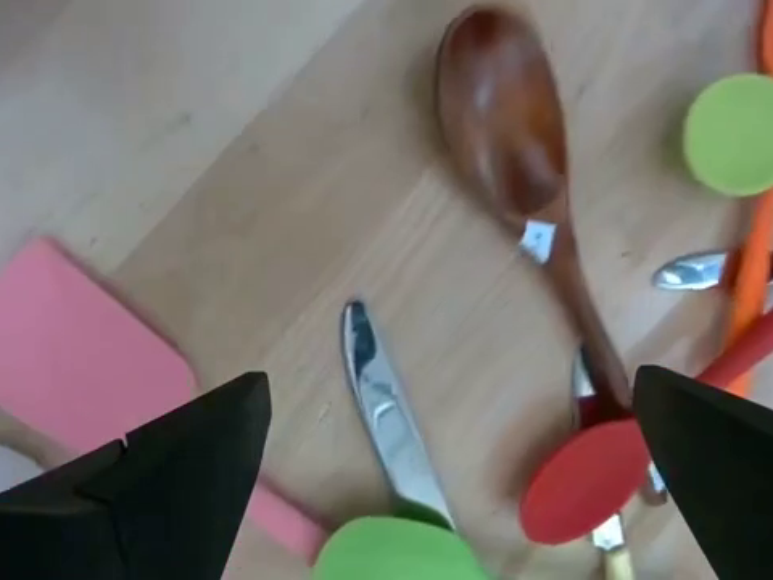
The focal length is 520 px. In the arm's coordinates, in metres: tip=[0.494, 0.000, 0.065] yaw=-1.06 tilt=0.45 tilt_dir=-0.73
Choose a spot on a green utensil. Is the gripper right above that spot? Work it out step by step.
Green utensil: pixel (384, 548)
Spot straight below the gripper: (349, 318)
Gap right in the picture ≈ 0.007 m
Gap up in the picture ≈ -0.079 m
Picture right, in the arm's axes = (cos(yaw), sin(yaw)) = (cos(-1.06), sin(-1.06)) = (0.489, -0.872)
Picture up, in the arm's axes = (-sin(yaw), cos(yaw)) = (0.872, 0.489)
Move = gap right × picture right + gap up × picture up = 0.007 × (0.489, -0.872) + (-0.079) × (0.872, 0.489) = (-0.065, -0.045) m
Target = tip + move = (0.494, 0.000) + (-0.065, -0.045) = (0.429, -0.045) m
Length of the move = √((-0.065)² + (-0.045)²) = 0.079 m
Lined up (within 0.02 m)? 0.079 ≥ 0.02, so no
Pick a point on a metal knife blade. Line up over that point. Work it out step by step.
Metal knife blade: pixel (376, 385)
Spot straight below the gripper: (349, 318)
Gap right in the picture ≈ 0.009 m
Gap up in the picture ≈ -0.023 m
Picture right, in the arm's axes = (cos(yaw), sin(yaw)) = (cos(-1.06), sin(-1.06)) = (0.489, -0.872)
Picture up, in the arm's axes = (-sin(yaw), cos(yaw)) = (0.872, 0.489)
Move = gap right × picture right + gap up × picture up = 0.009 × (0.489, -0.872) + (-0.023) × (0.872, 0.489) = (-0.016, -0.019) m
Target = tip + move = (0.494, 0.000) + (-0.016, -0.019) = (0.478, -0.019) m
Length of the move = √((-0.016)² + (-0.019)²) = 0.025 m
Already lined up (within 0.02 m)? 0.025 ≥ 0.02, so no
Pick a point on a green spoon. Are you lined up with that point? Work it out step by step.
Green spoon: pixel (748, 136)
Spot straight below the gripper: (349, 318)
Gap right in the picture ≈ 0.154 m
Gap up in the picture ≈ 0.060 m
Picture right, in the arm's axes = (cos(yaw), sin(yaw)) = (cos(-1.06), sin(-1.06)) = (0.489, -0.872)
Picture up, in the arm's axes = (-sin(yaw), cos(yaw)) = (0.872, 0.489)
Move = gap right × picture right + gap up × picture up = 0.154 × (0.489, -0.872) + 0.060 × (0.872, 0.489) = (0.128, -0.105) m
Target = tip + move = (0.494, 0.000) + (0.128, -0.105) = (0.622, -0.105) m
Length of the move = √(0.128² + (-0.105)²) = 0.166 m
Lined up (within 0.02 m)? 0.166 ≥ 0.02, so no
